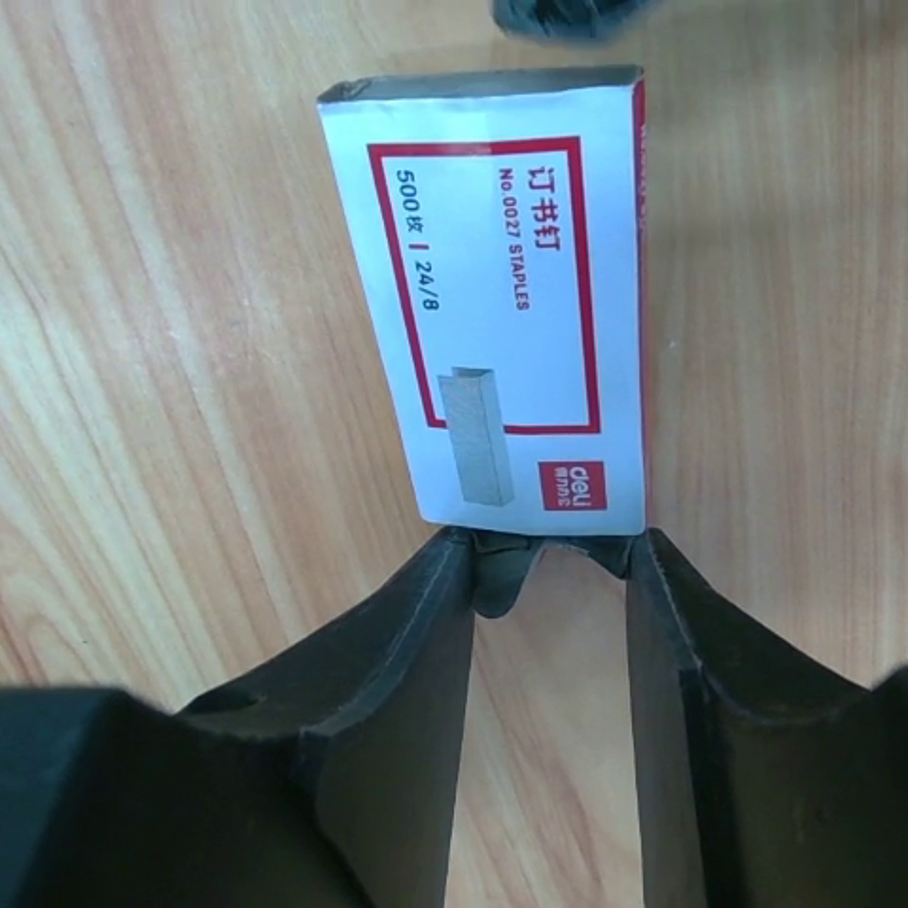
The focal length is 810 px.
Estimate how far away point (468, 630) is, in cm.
13.9
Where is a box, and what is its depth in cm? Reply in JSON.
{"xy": [488, 159], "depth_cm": 9.6}
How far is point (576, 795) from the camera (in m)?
0.180
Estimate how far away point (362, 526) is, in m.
0.148
